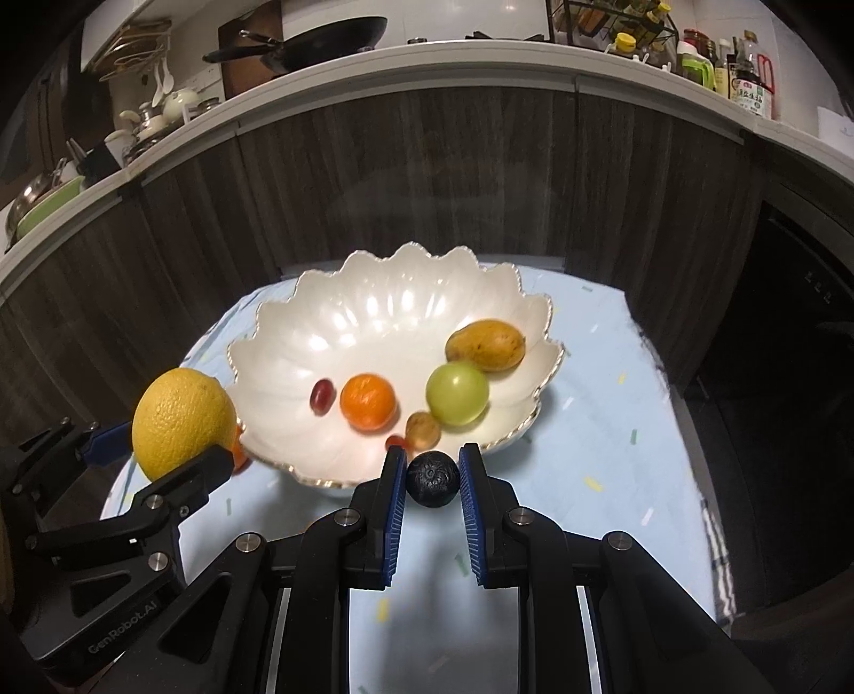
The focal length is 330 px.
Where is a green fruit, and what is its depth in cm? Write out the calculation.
Pixel: (457, 393)
Edge pixels: (433, 417), (480, 371)
Size in the image = √((480 − 433)² + (417 − 371)²) = 66 px
Physical size ≈ 4.8 cm
Depth = focal length × physical size / size in the image = 330 × 4.8 / 66 = 24.0 cm
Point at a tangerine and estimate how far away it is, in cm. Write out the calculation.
Pixel: (369, 401)
Edge pixels: (358, 375), (378, 430)
Size in the image = √((378 − 358)² + (430 − 375)²) = 59 px
Physical size ≈ 4.6 cm
Depth = focal length × physical size / size in the image = 330 × 4.6 / 59 = 25.7 cm
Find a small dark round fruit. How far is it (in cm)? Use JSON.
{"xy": [433, 476], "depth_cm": 11.2}
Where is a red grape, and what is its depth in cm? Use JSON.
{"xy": [322, 395], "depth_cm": 27.5}
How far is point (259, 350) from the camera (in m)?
0.287
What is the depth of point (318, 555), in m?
0.063
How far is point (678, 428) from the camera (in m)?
0.220
